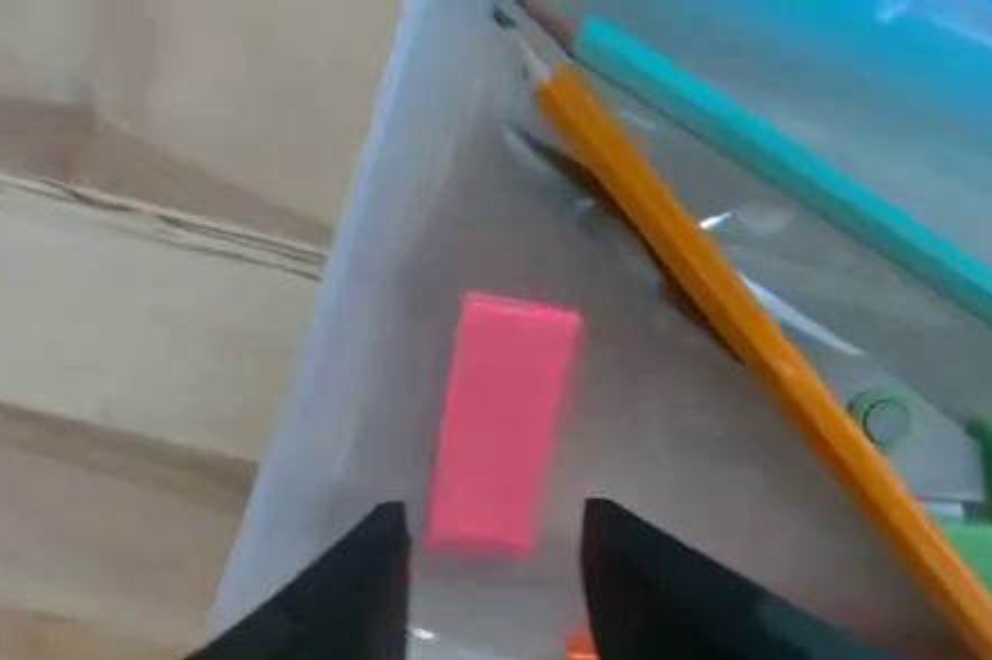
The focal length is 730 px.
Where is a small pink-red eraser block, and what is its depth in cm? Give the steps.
Location: (515, 355)
Edge pixels: (478, 554), (524, 302)
Size in pixels = √((524 − 478)² + (554 − 302)²) = 256 px
Actual size ≈ 4.6 cm
Distance from the camera = focal length × actual size ÷ size in pixels = 730 × 4.6 ÷ 256 = 13.1 cm
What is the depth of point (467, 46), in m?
0.121
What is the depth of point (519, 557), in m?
0.143
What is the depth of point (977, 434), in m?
0.130
